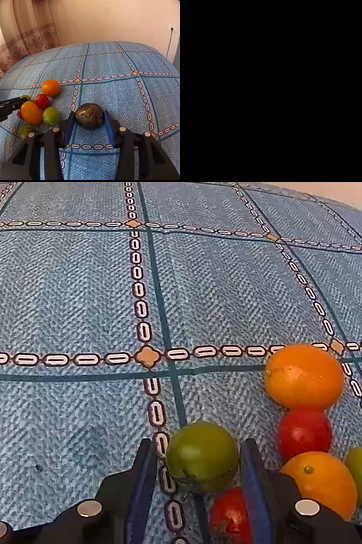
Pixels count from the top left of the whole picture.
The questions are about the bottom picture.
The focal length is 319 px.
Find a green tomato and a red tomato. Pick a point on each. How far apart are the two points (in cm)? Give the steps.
Green tomato: pixel (202, 456), depth ≈ 11.5 cm
Red tomato: pixel (230, 517), depth ≈ 10.8 cm
Gap across the image ≈ 2.5 cm
Depth gap = 11.5 - 10.8 = 0.7 cm
Total distance = sqrt(gap across the image^2 + depth gap^2) = sqrt(2.5^2 + 0.7^2) = 2.6 cm
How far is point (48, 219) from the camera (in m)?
0.216
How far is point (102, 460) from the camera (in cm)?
12.8
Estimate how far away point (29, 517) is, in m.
0.105
